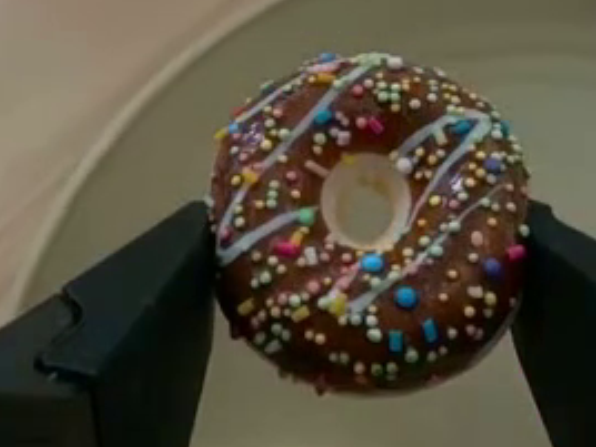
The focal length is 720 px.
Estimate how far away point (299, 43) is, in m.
0.15
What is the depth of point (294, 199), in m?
0.10
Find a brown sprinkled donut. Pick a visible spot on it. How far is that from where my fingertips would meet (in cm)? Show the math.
Where the fingertips would meet: pixel (373, 244), depth ≈ 11.0 cm
Brown sprinkled donut: pixel (365, 216), depth ≈ 10.1 cm
Ahead = object depth - fingertip depth = 10.1 - 11.0 = -0.9 cm
Right of the fingertips ≈ -0.2 cm
Down from the fingertips ≈ -0.5 cm
Straight-line distance = sqrt(ahead^2 + right^2 + down^2) = sqrt((-0.9)^2 + (-0.2)^2 + (-0.5)^2) = 1.0 cm
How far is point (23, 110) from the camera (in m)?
0.17
